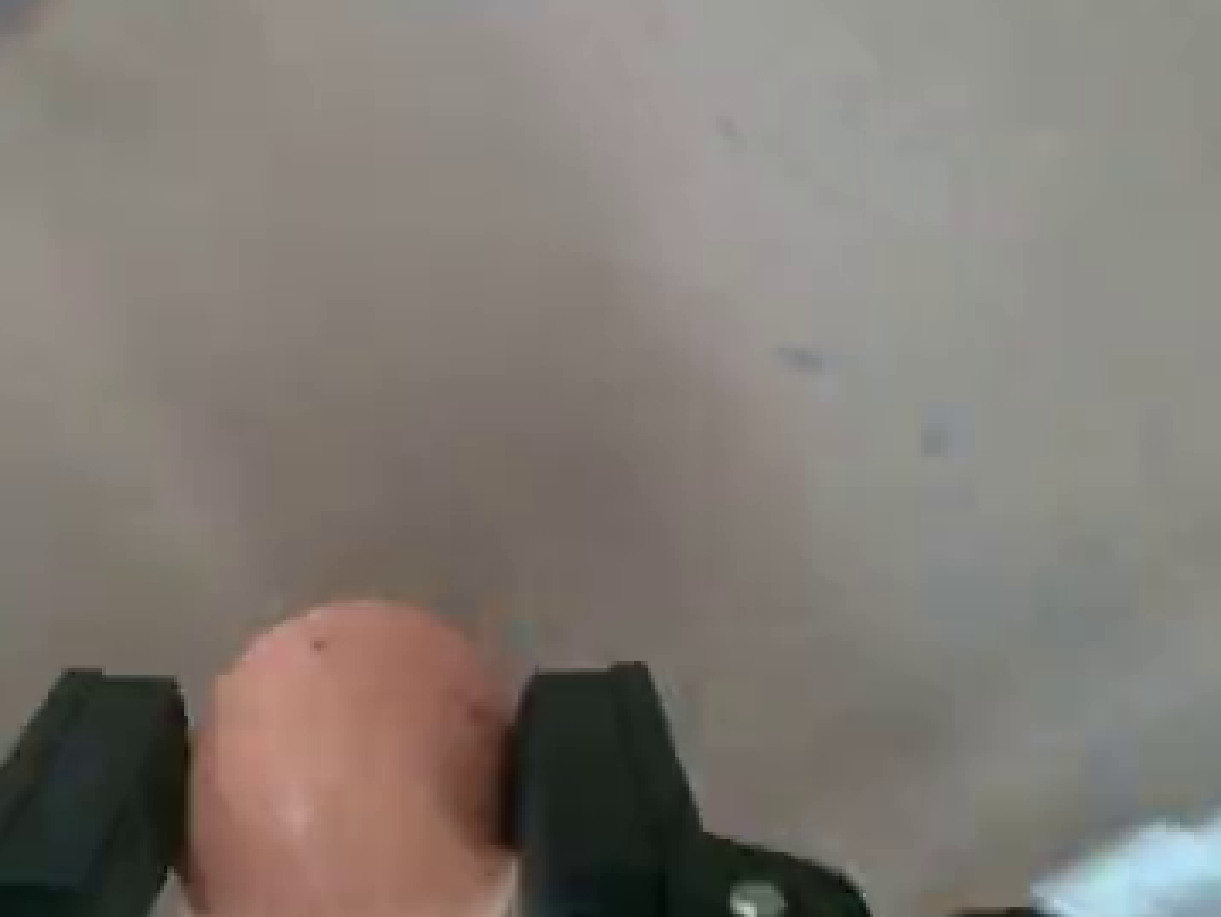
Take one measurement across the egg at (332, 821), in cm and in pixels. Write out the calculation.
Actual size ≈ 3.0 cm
Opposite edges: (189, 821), (499, 821)
Size in pixels = 499 − 189 = 310 px
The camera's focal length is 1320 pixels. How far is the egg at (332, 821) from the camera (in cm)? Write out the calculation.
Depth = focal length × actual size ÷ size in pixels = 1320 × 3.0 ÷ 310 = 12.8 cm
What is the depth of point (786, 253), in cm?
29.2
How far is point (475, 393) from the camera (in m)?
0.305
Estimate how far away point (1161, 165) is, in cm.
27.9
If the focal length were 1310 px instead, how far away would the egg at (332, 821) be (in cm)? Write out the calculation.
Depth = focal length × actual size ÷ size in pixels = 1310 × 3.0 ÷ 310 = 12.7 cm
